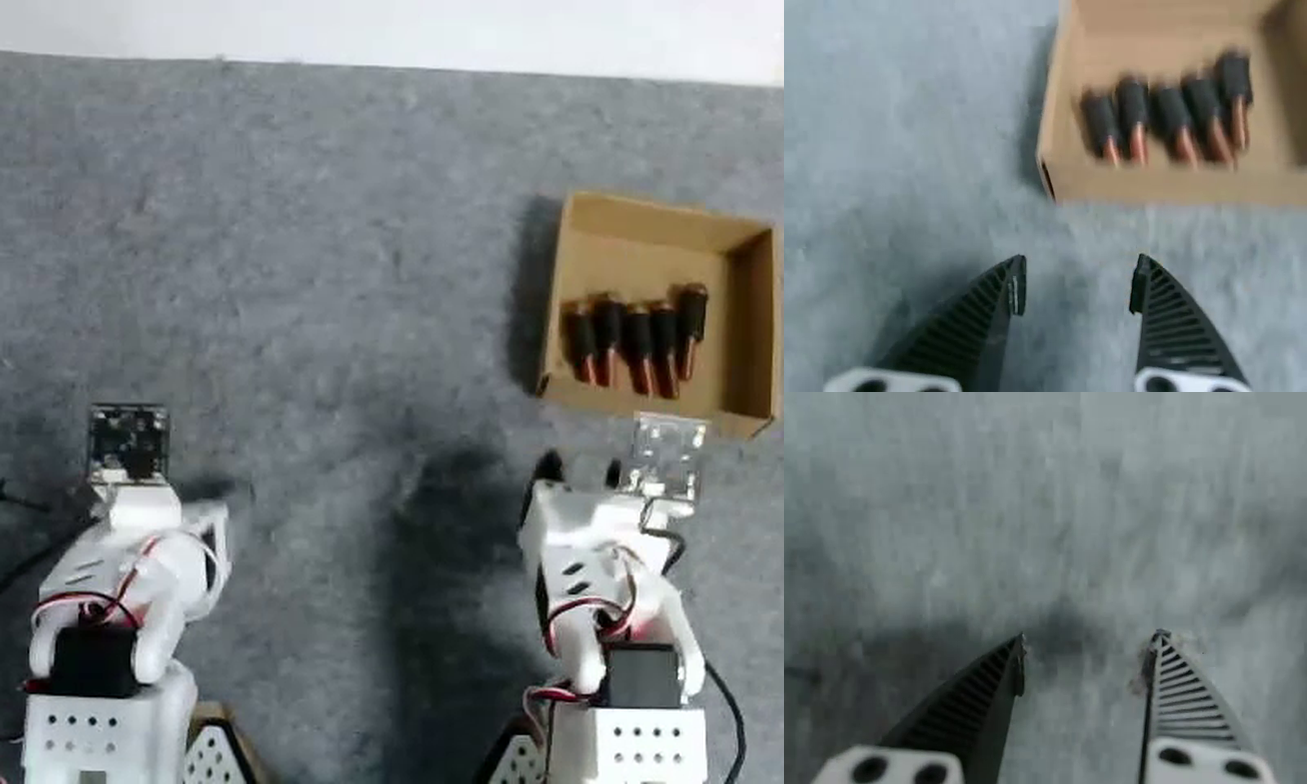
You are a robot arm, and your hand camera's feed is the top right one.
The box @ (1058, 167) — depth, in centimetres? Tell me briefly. Looking through the camera, the box @ (1058, 167) is about 17.2cm away.
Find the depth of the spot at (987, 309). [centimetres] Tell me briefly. From where the picture was taken, the spot at (987, 309) is about 9.9cm away.
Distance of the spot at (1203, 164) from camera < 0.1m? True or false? False.
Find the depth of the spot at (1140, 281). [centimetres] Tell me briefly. The spot at (1140, 281) lies at roughly 11.6cm from the camera.
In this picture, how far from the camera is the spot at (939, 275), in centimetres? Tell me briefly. The range from the camera to the spot at (939, 275) is 18.5cm.
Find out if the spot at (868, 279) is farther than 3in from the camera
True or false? True.
